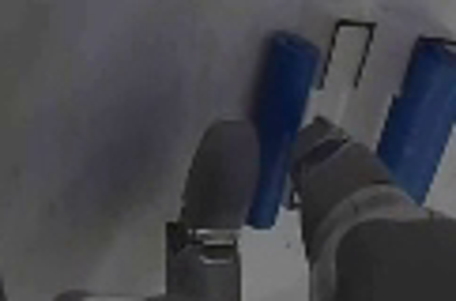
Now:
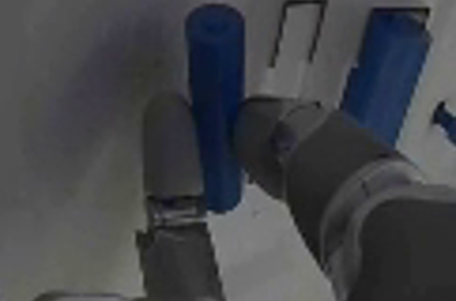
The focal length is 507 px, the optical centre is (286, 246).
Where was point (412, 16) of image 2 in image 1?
[452, 50]
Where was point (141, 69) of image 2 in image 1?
[191, 85]
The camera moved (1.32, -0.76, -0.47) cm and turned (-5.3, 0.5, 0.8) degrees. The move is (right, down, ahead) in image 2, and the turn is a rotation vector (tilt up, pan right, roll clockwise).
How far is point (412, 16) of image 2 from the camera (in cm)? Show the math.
Match in image 1: (452, 50)
Lens distortion: too large to triangulate
Depth by eye ≈ 18.5 cm
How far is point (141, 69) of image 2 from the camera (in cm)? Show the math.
Match in image 1: (191, 85)
Lens distortion: too large to triangulate
Depth by eye ≈ 13.8 cm
